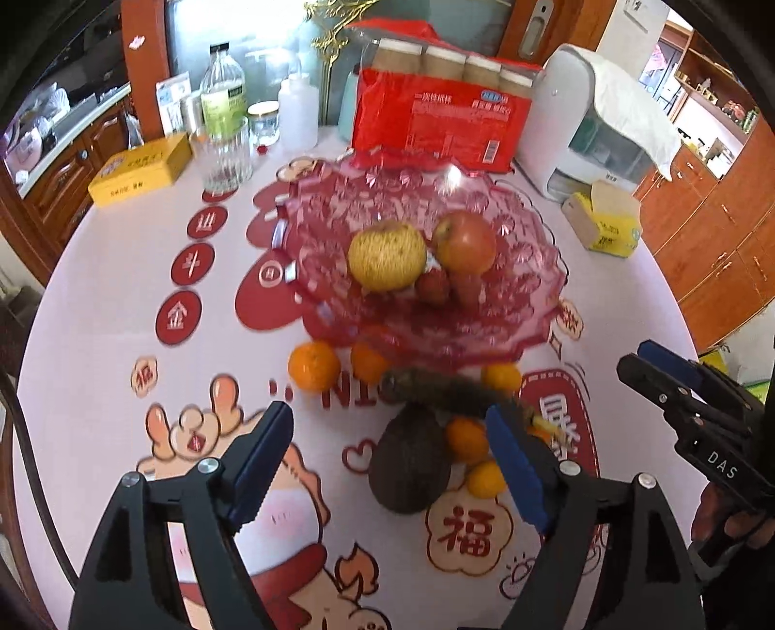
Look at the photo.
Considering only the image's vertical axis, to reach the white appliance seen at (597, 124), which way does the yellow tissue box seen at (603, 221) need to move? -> Up.
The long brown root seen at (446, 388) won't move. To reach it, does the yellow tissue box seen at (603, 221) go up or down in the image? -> Down.
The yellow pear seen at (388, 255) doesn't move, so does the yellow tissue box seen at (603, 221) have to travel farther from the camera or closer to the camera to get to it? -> Closer.
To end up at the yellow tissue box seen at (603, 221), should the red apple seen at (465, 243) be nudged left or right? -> Right.
